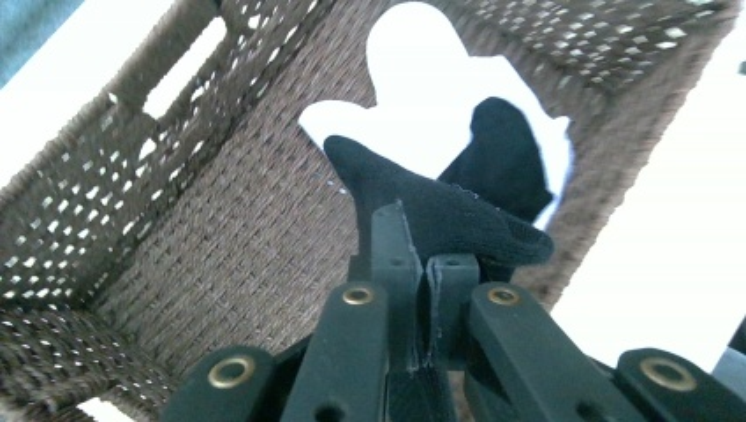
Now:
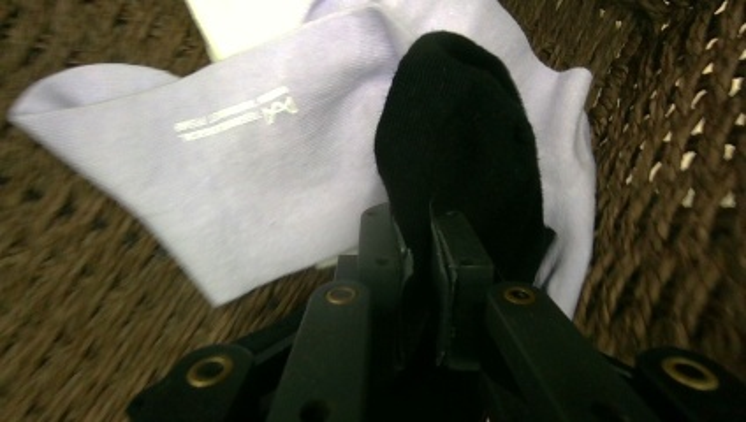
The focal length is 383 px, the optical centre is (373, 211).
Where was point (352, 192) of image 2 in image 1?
[440, 169]
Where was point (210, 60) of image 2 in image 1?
[376, 102]
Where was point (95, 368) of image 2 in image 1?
[307, 240]
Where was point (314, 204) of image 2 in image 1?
[420, 173]
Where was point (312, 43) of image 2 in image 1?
[429, 98]
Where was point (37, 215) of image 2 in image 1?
[293, 166]
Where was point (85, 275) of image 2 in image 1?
[308, 196]
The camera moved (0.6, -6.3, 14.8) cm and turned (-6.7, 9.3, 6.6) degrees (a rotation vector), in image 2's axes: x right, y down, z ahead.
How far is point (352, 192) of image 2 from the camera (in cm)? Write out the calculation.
Same point in image 1: (440, 169)
Lens distortion: small
Without the rotation = (440, 169) rotated by (6.7, -9.3, -6.6) degrees = (370, 120)
Disparity in y = 120 - 192 = -72 px
Pixels from centre = 120 - 211 = -91 px
Depth = (focal length · move down - pixels from centre · move ahead) / disparity = (383 · (-6.3) - (-91) · 14.8) / (-72) = (-2412.9 - (-1346.8)) / (-72) = -1066.1 / (-72) = 14.8 cm
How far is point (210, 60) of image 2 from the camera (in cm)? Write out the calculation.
Same point in image 1: (376, 102)
Lens distortion: small
Without the rotation = (376, 102) rotated by (6.7, -9.3, -6.6) degrees = (296, 54)
Disparity in x = 296 - 210 = 86 px
Pixels from centre = 296 - 373 = -77 px
Depth = (focal length · move right - pixels from centre · move ahead) / disparity = (383 · 0.6 - (-77) · 14.8) / 86 = (229.8 - (-1139.6)) / 86 = 1369.4 / 86 = 15.9 cm
